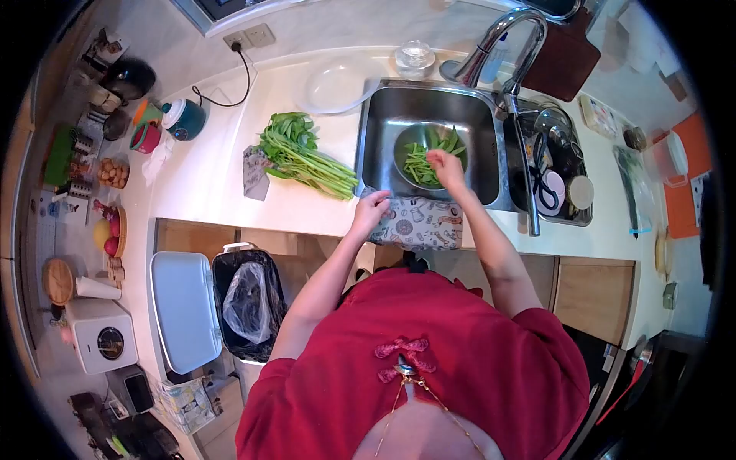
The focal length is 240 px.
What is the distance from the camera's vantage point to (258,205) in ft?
1.98

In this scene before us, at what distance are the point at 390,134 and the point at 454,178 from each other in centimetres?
41.4

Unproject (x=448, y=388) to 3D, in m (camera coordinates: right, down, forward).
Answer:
(0.075, 0.134, 0.157)

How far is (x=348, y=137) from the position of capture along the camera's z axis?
1.944 ft

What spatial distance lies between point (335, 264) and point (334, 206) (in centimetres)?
19.4

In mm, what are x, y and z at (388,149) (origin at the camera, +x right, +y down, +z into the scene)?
(99, -285, 778)

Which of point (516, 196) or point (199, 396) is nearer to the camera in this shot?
point (516, 196)

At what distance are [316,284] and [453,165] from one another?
355 mm

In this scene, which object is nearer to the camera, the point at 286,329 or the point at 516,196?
the point at 286,329

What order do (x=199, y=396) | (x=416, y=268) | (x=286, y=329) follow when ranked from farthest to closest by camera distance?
(x=199, y=396) > (x=416, y=268) > (x=286, y=329)

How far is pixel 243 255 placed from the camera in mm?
673

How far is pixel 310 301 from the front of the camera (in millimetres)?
387

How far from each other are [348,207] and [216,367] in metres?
1.58

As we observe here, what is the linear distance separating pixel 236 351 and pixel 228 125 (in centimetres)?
79.5

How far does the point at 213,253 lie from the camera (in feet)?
3.42

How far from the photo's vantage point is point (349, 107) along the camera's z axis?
59.5 cm

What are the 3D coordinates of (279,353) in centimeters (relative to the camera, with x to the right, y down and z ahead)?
(-11.9, 18.0, 29.9)

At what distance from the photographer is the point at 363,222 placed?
1.531 ft

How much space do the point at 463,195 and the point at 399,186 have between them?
1.249 feet

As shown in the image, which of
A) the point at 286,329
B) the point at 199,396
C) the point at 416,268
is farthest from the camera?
the point at 199,396

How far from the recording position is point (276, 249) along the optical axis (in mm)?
1479

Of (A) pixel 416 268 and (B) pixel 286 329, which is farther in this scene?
(A) pixel 416 268

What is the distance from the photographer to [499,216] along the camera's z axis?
53.4 centimetres
